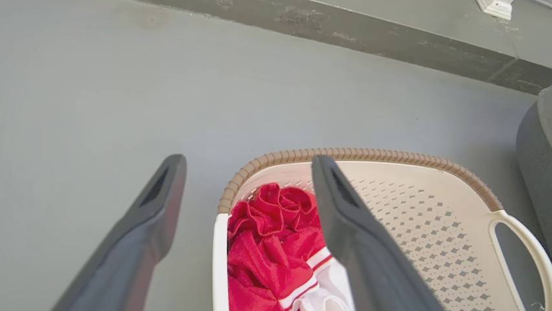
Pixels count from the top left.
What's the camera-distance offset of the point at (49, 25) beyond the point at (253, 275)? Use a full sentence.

The distance from the camera to the point at (49, 25) minus the distance to the point at (253, 275) comes out to 5.6 inches.

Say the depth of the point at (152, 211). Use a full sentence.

From where the picture was taken, the point at (152, 211) is about 3.2 inches away.

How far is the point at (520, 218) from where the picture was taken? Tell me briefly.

The depth of the point at (520, 218) is 21.1 inches.

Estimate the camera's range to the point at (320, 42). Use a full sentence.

The distance between the camera and the point at (320, 42) comes out to 23.3 inches.

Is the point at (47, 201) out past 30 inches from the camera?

No

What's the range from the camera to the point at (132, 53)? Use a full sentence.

From the lens, the point at (132, 53) is about 17.7 inches away.

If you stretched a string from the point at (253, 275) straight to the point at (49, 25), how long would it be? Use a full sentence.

Going straight from the point at (253, 275) to the point at (49, 25) covers 17.9 inches.

